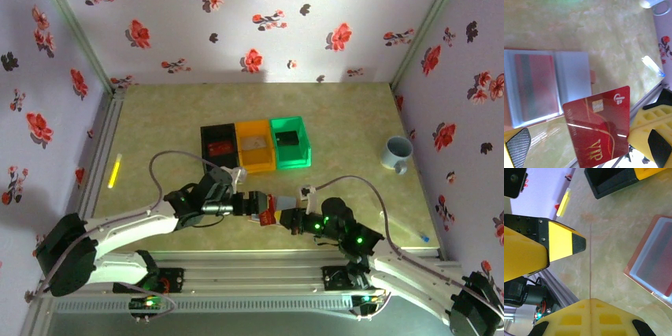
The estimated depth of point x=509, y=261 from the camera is 0.080 m.
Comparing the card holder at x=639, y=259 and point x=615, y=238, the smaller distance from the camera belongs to the card holder at x=639, y=259.
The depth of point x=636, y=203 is 0.256 m.
